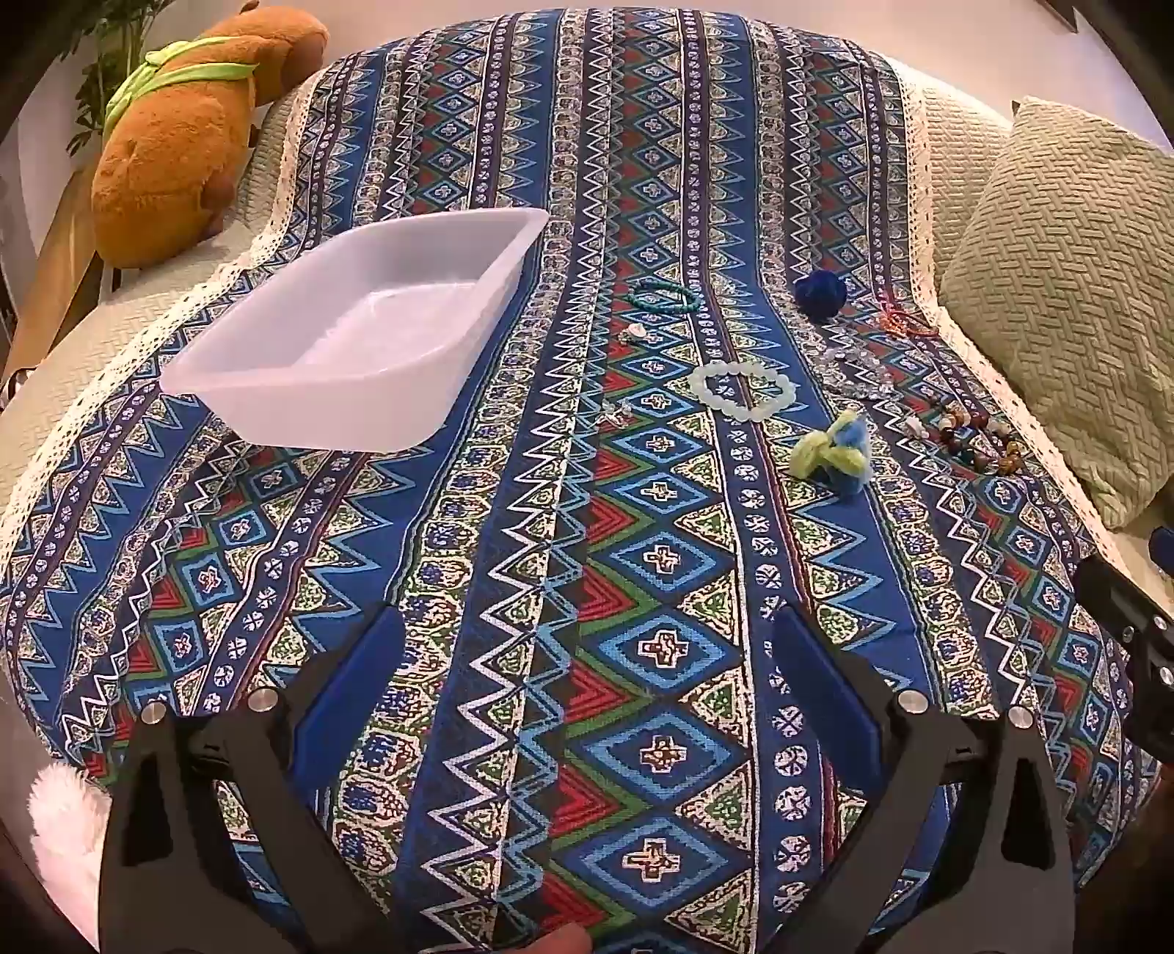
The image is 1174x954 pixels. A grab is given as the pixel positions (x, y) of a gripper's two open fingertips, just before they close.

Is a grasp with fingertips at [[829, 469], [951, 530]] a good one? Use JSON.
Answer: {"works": false, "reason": "finger_hits_object"}

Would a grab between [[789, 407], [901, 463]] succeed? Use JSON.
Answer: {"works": false, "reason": "misses"}

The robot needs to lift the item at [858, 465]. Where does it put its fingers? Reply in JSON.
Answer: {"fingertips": [[776, 427], [894, 516]]}

